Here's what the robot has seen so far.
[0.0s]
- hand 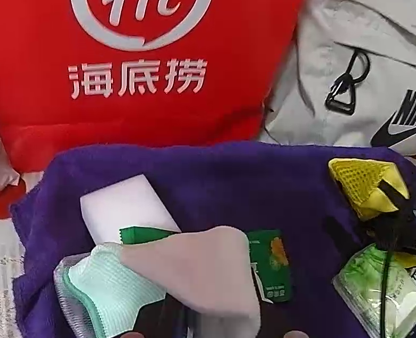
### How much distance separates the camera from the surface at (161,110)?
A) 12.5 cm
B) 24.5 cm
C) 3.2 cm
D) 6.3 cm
B)

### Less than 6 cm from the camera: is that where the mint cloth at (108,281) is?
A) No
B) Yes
A)

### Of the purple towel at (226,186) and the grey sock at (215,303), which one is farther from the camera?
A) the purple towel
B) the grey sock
A)

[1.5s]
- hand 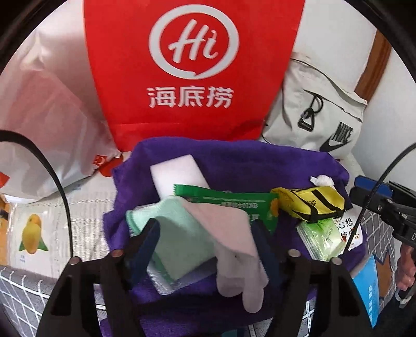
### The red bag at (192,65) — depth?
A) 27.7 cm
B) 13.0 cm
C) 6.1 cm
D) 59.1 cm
B)

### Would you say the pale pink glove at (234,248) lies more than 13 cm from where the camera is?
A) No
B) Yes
A)

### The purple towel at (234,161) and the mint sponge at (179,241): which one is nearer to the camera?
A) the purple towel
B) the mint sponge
B)

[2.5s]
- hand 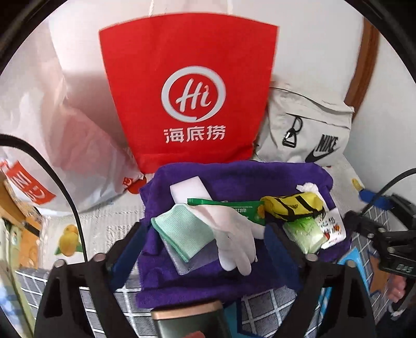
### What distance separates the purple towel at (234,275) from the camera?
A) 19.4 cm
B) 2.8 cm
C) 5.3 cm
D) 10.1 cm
A)

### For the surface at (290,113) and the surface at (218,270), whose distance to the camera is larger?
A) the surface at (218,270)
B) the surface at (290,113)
B)

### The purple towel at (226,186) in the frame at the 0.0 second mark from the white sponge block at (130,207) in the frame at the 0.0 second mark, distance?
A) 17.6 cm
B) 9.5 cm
B)

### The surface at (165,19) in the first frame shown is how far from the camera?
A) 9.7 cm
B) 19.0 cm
B)

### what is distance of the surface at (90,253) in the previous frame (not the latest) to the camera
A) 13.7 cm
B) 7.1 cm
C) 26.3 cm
A)

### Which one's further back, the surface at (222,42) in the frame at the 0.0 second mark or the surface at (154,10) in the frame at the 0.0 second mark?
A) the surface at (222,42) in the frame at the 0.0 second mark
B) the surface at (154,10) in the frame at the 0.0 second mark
A)

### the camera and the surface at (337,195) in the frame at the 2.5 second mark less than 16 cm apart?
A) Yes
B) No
B)

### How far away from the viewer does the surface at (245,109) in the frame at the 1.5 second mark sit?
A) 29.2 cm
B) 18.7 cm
B)

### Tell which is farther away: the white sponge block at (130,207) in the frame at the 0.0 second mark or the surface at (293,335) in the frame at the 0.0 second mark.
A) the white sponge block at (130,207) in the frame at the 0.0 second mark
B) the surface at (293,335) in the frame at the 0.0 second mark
A)

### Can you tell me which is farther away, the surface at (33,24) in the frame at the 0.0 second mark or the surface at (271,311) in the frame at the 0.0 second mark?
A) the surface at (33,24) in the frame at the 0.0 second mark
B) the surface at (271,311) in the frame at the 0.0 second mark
A)

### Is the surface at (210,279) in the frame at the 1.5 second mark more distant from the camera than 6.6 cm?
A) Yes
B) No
A)

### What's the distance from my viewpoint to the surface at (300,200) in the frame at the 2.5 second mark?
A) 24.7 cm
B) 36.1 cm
A)

